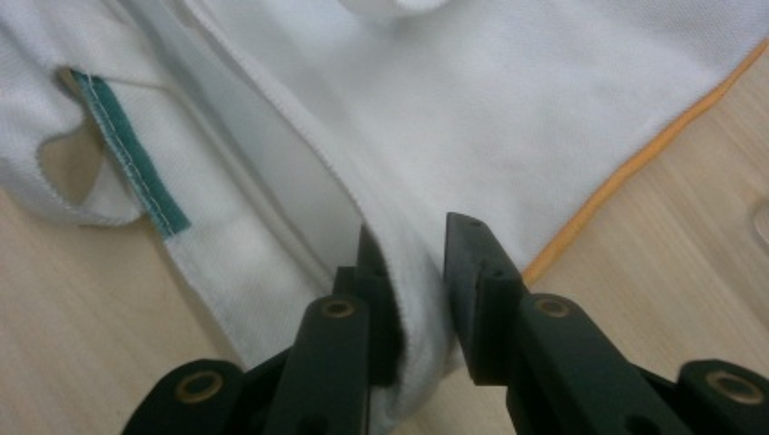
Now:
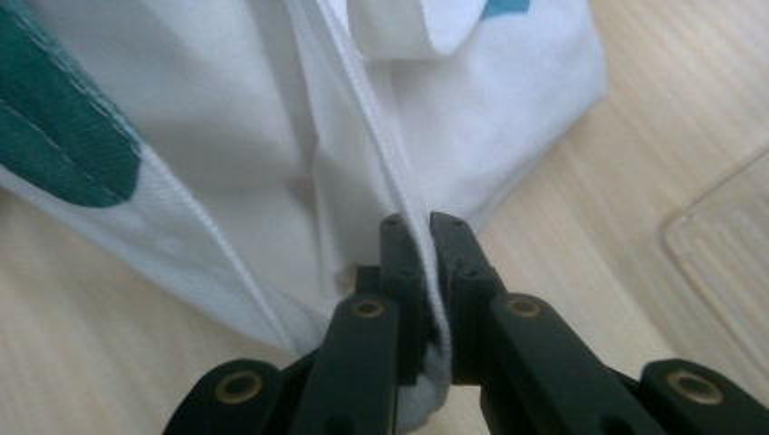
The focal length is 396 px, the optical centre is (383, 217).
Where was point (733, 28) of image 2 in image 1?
out of view
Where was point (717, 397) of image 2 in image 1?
on the gripper
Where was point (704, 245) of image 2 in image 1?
out of view
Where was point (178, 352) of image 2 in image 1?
hidden
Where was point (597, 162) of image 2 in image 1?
[680, 149]
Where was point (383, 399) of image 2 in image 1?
on the gripper
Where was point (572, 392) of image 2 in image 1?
on the gripper
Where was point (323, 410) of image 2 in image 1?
on the gripper
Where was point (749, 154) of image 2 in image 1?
out of view
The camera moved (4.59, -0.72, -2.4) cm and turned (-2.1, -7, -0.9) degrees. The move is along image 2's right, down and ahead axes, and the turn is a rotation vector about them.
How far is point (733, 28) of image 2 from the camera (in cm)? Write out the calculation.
Same point in image 1: out of view, so can't triangulate
Depth by eye ≈ 17.3 cm
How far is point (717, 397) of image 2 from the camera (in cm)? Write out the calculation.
Same point in image 1: it moves with the camera, so can't triangulate
Depth by eye ≈ 5.3 cm
